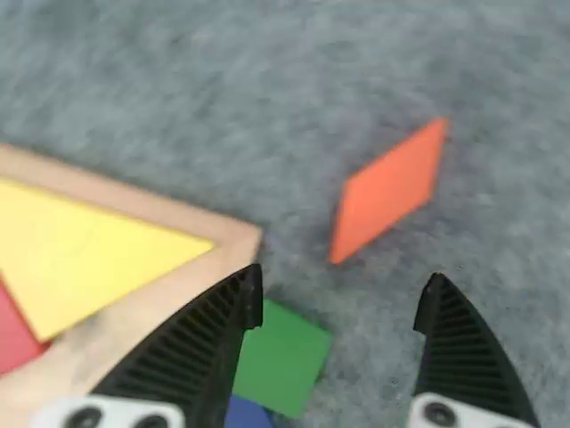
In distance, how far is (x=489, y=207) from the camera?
0.182 metres

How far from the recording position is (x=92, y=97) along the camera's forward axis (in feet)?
0.501

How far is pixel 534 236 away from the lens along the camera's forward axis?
0.186 meters

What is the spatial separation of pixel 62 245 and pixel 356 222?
113 millimetres

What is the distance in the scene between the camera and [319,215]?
0.170 m

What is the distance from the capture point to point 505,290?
18.6 cm

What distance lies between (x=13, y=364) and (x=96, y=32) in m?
0.125

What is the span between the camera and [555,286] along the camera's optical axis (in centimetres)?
18.9

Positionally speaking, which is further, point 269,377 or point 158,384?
point 269,377

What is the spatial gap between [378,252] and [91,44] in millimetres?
141

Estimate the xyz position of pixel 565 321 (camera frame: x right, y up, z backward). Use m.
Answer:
(0.136, -0.053, -0.192)

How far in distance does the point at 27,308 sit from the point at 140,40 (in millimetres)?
108

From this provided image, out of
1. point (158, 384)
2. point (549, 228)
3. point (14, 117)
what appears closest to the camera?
point (158, 384)

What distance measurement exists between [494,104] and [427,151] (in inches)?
1.58

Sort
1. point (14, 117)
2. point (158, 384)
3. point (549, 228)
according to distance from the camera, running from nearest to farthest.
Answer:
point (158, 384) < point (14, 117) < point (549, 228)

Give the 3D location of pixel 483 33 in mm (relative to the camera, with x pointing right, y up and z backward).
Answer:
(88, 76, -175)

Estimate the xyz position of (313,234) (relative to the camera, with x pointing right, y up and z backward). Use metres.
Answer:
(0.014, -0.011, -0.170)

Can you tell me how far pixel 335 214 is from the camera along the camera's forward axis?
17.1 cm

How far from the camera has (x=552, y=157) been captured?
0.184 meters

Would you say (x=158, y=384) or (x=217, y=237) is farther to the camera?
(x=217, y=237)

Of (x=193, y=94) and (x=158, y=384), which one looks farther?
(x=193, y=94)

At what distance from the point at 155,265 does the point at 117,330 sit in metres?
0.031

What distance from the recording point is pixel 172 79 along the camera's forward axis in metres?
0.157
